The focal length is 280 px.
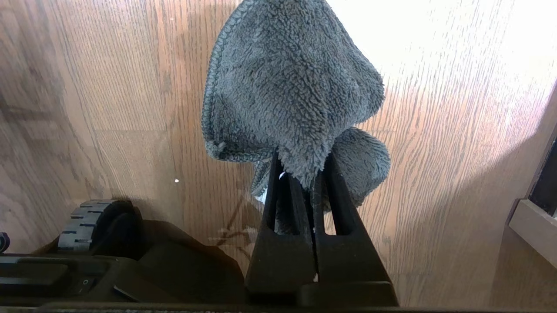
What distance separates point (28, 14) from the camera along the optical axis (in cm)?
40.9

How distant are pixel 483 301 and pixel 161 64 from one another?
0.771 metres

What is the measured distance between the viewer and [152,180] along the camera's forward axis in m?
0.516

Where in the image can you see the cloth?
(287, 87)

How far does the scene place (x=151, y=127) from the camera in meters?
0.472

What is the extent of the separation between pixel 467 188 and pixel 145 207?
59.2 cm

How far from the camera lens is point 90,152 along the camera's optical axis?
0.499 m

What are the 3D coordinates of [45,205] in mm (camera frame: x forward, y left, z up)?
(557, 458, -96)

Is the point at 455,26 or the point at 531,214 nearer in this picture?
the point at 455,26

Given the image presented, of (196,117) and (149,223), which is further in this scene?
(149,223)

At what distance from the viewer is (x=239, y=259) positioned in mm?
583

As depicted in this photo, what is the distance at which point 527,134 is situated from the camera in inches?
17.44

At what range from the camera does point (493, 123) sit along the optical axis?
439 millimetres

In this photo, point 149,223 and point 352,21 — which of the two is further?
point 149,223

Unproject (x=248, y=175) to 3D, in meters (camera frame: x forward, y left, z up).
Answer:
(0.504, 0.052, -0.034)

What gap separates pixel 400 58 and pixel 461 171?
22.6cm

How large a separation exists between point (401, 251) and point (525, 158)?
10.42 inches

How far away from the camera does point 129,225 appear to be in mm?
510
